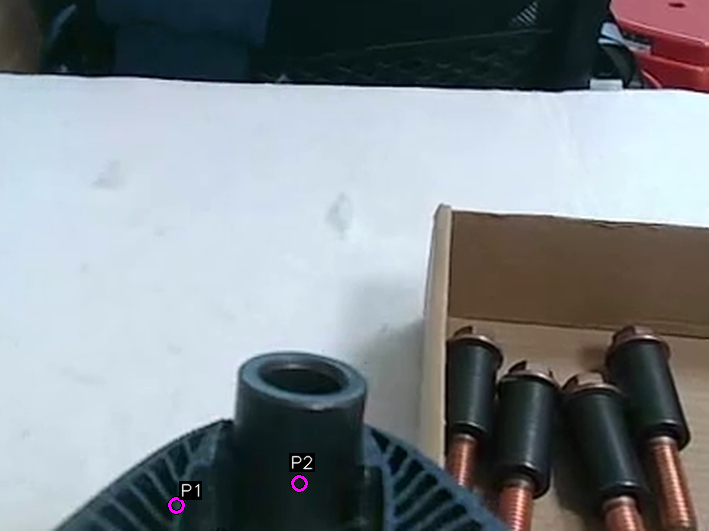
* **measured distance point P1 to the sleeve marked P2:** 21 mm.
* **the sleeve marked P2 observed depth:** 121 mm.
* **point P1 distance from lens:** 108 mm.
